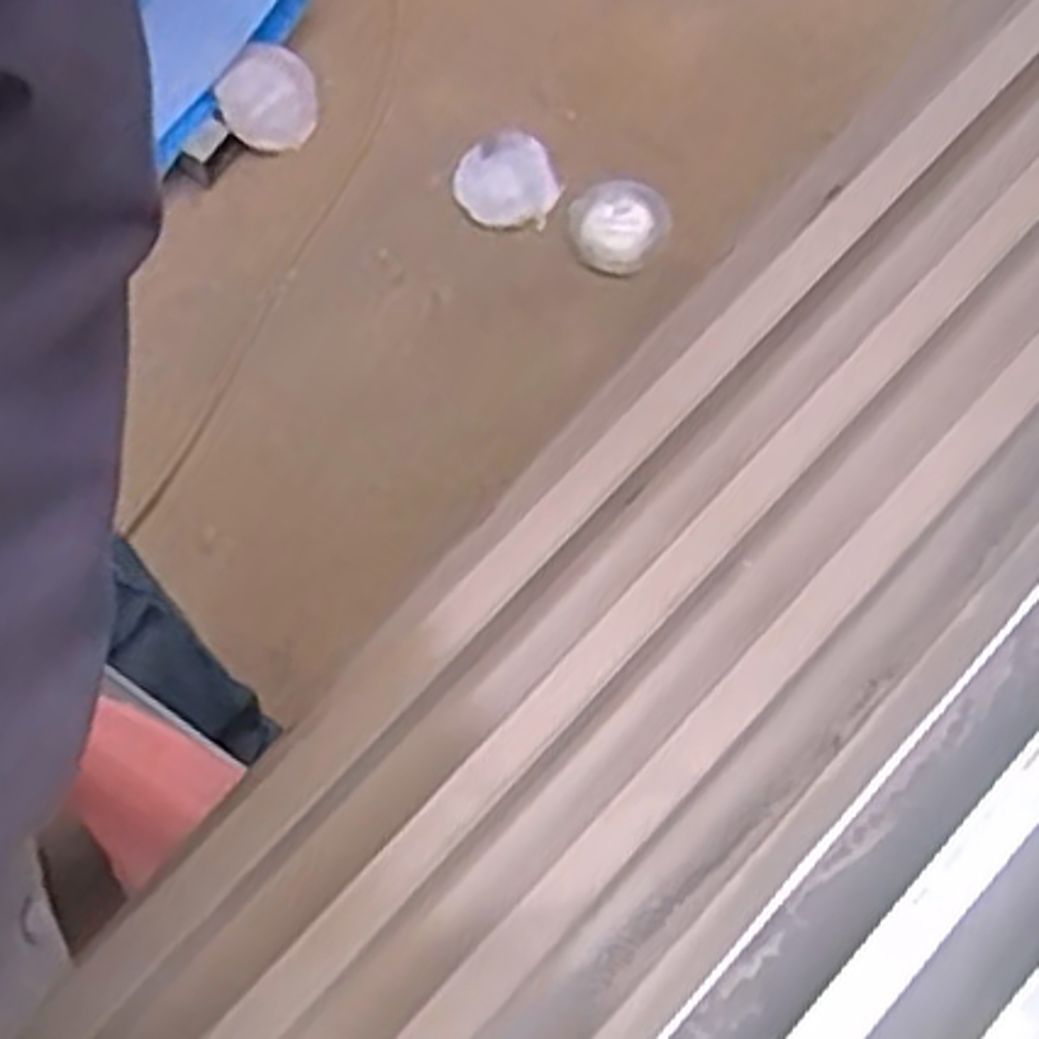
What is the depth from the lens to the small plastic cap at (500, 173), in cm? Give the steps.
Edges: (451, 188), (562, 188)
Actual size parallel to the image plane ≈ 12.3 cm
Size in the image = 562 - 451 = 111 px
Focal length ≈ 1410 px
Depth = focal length * actual size / size in the image = 1410 * 12.3 / 111 = 156.2 cm
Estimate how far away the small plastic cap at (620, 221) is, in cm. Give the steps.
Edges: (568, 225), (670, 224)
Actual size parallel to the image plane ≈ 11.1 cm
Size in the image = sqrt((670 - 568)^2 + (225 - 224)^2) = 102 px
Depth = focal length * actual size / size in the image = 1410 * 11.1 / 102 = 153.4 cm
